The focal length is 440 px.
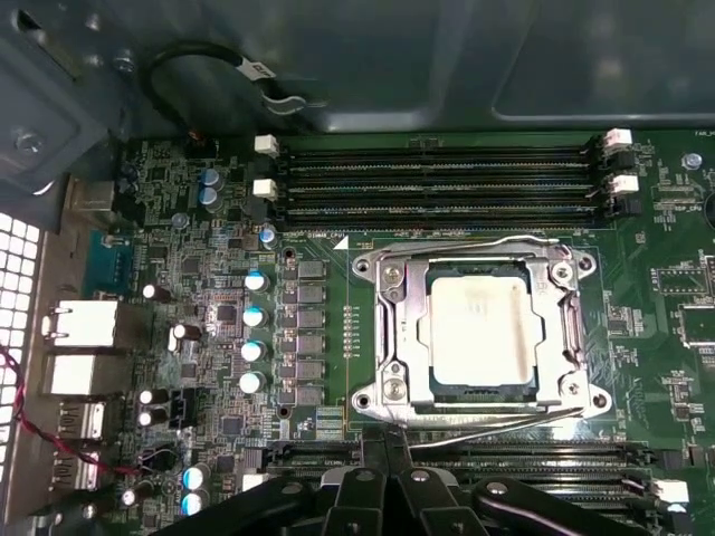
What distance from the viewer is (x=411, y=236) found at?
19.2 centimetres

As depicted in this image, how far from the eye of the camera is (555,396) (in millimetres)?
170

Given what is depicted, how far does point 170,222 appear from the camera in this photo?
0.198 metres

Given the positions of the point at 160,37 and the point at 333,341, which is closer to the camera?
the point at 160,37

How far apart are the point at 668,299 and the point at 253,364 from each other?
175 millimetres

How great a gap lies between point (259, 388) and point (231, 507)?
0.082m

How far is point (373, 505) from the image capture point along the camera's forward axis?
3.75 inches

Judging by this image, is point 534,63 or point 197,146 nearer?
point 534,63

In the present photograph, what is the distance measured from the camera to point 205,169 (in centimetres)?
20.3

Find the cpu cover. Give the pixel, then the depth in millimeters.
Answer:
(393, 336), 179 millimeters

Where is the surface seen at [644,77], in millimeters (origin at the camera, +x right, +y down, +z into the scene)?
(110, -75, 167)

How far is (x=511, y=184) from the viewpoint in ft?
0.638

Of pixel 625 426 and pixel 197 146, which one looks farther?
pixel 197 146

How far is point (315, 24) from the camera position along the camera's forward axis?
14.4 centimetres

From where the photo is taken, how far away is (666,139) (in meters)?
0.198

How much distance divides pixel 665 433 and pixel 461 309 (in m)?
0.093

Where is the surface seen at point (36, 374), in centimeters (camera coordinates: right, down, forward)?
(-11.4, 3.6, 15.5)

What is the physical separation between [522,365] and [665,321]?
0.216 feet
